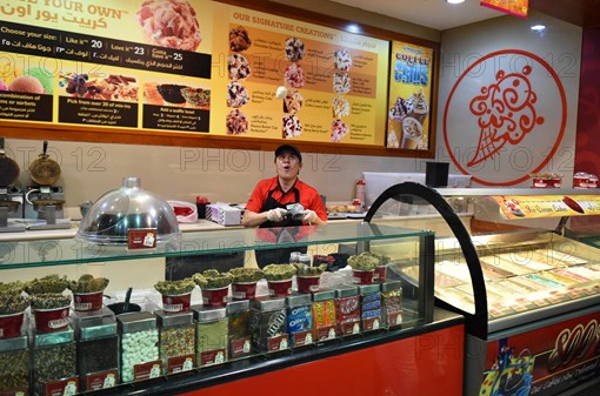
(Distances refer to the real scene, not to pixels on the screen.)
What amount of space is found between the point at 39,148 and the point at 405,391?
3.23 meters

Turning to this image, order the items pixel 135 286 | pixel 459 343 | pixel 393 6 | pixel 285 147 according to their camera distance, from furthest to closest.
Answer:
pixel 393 6, pixel 285 147, pixel 459 343, pixel 135 286

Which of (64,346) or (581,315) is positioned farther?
(581,315)

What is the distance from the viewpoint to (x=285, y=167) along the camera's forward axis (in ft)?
11.4

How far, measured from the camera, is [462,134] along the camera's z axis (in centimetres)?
597

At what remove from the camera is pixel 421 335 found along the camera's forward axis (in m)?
2.13

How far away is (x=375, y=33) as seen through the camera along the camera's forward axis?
5617 millimetres

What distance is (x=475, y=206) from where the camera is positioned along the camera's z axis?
265 centimetres

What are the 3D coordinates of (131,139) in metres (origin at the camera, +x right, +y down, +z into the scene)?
(-1.47, -0.51, 4.13)

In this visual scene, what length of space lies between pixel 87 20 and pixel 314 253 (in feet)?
9.91

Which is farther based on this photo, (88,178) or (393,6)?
(393,6)

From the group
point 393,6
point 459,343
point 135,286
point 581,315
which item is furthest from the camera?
point 393,6

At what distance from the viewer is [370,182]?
18.2 feet

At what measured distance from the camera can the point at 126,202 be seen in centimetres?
184

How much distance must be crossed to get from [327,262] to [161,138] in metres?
2.63

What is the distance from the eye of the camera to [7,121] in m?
3.58

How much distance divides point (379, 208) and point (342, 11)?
340 centimetres

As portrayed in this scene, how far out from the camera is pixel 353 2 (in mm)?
5282

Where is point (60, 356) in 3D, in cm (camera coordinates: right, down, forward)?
(-71, 47, 141)

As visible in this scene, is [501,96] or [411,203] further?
[501,96]

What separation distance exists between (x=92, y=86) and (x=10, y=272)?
286 cm

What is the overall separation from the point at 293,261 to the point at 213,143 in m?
2.73

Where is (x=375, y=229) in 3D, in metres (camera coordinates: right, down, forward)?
(0.36, 0.15, 2.29)
